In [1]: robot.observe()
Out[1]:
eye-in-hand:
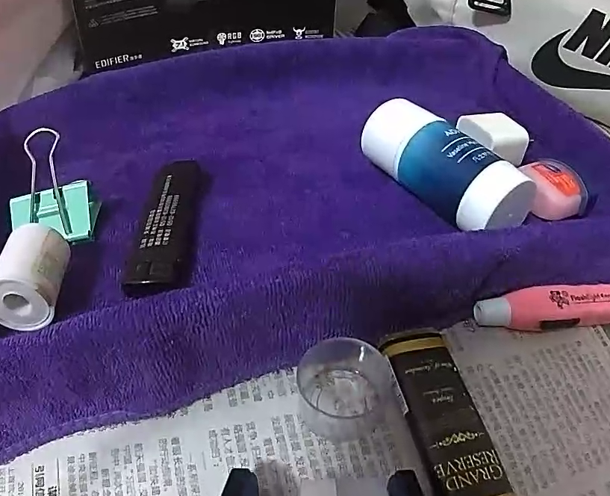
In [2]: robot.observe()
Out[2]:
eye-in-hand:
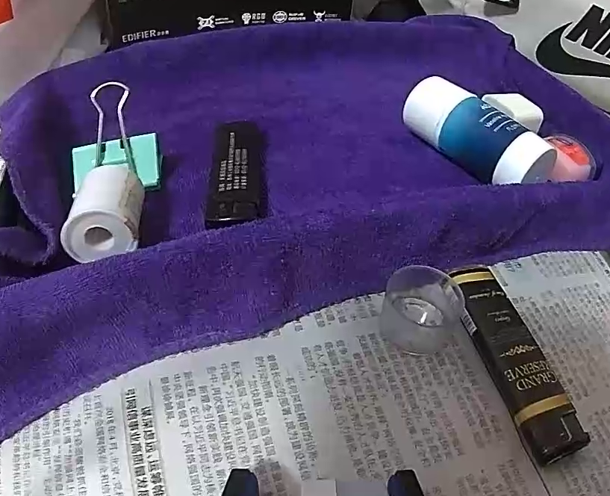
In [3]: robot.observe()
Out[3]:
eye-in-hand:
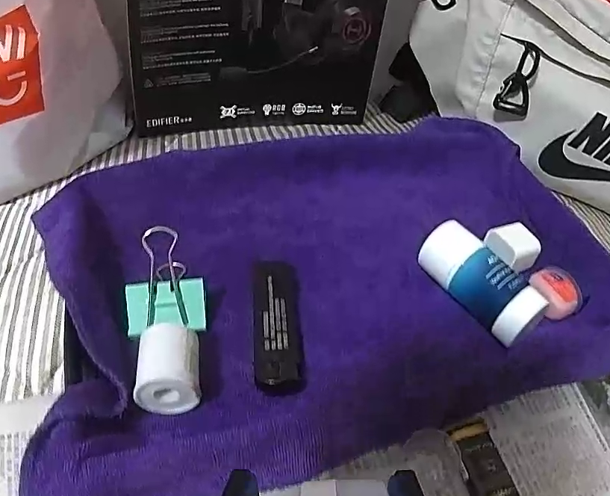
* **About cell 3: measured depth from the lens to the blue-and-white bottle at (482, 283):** 23.4 cm
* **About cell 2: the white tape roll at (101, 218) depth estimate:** 15.5 cm
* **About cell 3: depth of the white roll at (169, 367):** 18.3 cm
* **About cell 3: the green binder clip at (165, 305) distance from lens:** 22.5 cm
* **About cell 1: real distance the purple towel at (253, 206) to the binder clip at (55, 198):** 8.9 cm
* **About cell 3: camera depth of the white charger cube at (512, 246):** 26.9 cm
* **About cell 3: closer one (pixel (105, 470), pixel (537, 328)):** Pixel (105, 470)
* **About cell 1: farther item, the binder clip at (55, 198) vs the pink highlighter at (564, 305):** The binder clip
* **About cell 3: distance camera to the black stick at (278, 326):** 22.2 cm
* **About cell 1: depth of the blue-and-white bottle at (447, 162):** 17.6 cm
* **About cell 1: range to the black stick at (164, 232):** 17.1 cm
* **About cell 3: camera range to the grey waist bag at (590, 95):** 32.7 cm
